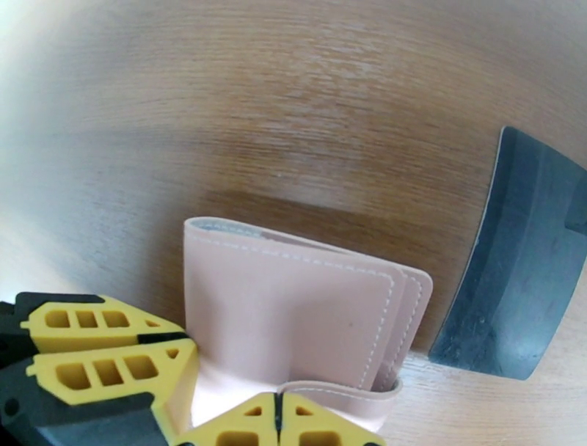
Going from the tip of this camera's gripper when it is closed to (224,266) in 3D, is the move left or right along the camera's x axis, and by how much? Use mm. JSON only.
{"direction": "left", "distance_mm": 19}

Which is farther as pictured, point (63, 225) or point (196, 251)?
point (63, 225)

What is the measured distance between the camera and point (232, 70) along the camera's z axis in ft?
0.289

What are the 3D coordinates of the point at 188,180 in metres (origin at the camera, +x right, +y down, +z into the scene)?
(-0.035, -0.022, 0.104)

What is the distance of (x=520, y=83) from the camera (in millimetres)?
62

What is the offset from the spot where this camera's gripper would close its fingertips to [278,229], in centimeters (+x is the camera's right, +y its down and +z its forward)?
(-0.5, -5.3, 0.9)

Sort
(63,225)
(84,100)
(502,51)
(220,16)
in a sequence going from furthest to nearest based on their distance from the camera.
(63,225)
(84,100)
(220,16)
(502,51)

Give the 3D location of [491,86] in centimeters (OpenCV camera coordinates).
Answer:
(6.2, -4.7, 6.6)

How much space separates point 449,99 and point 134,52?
0.118m

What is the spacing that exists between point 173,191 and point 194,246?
0.033 meters

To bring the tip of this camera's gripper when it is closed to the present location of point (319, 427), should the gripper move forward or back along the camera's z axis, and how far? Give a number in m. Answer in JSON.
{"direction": "back", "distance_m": 0.023}

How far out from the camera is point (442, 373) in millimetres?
96

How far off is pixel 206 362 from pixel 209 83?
0.307ft

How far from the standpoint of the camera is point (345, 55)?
0.254ft

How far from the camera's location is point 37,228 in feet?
0.476

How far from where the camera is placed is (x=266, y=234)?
9.6 cm

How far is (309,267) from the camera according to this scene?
79 mm

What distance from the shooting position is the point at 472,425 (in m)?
0.098

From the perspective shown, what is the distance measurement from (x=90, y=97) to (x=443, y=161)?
0.146 meters

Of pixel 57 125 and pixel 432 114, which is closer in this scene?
pixel 432 114

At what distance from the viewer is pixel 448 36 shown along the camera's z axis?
6.6cm

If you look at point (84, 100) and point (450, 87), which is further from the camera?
point (84, 100)

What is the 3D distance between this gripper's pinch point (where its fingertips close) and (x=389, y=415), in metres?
0.048

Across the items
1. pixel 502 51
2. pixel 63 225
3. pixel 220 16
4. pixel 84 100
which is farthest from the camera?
pixel 63 225

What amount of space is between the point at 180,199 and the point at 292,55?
63 millimetres

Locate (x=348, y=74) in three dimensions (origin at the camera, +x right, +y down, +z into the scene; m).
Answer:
(0.018, -0.050, 0.079)
